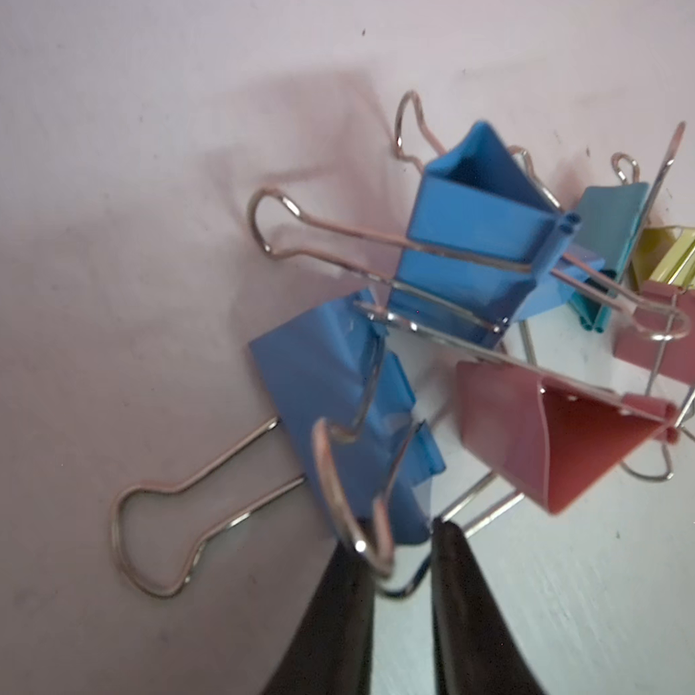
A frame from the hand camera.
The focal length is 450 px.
What move in the plane normal to the approach direction makes the tool tip face the light blue binder clip seen at [613, 209] head-on (centimetres)? Round it. Use signs: + is right and up. Answer: +8, +4
How far back from the lens is the light blue binder clip seen at [613, 209] (centimetres)? Round it. Answer: 17
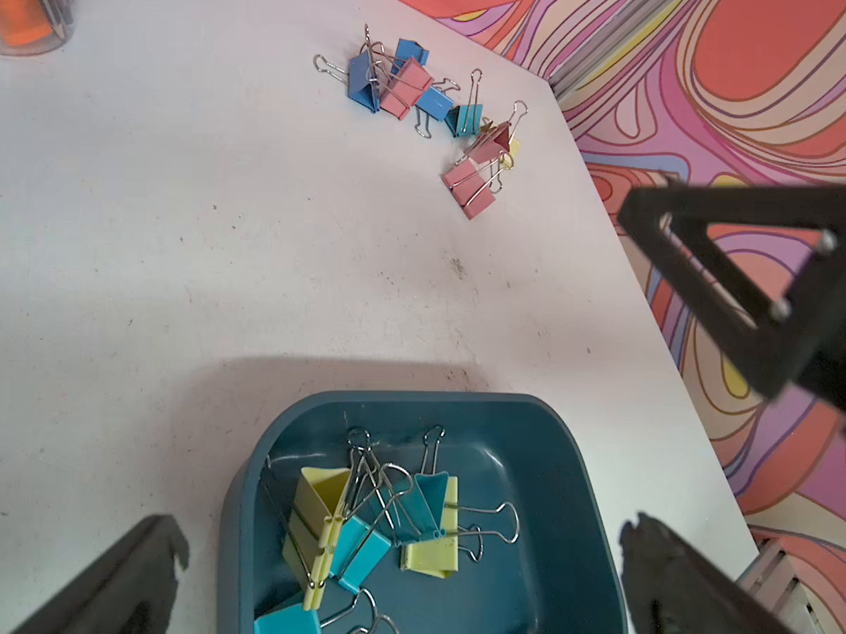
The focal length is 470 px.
What move in the plane normal to the approach direction makes the tool tip face the pink clip seen at [410, 81] head-on (centimetres)? Round it. Positive means right and up. Answer: +1, +4
How far back from the lens is the pink clip seen at [410, 81] (centimetres)? Round it. Answer: 47
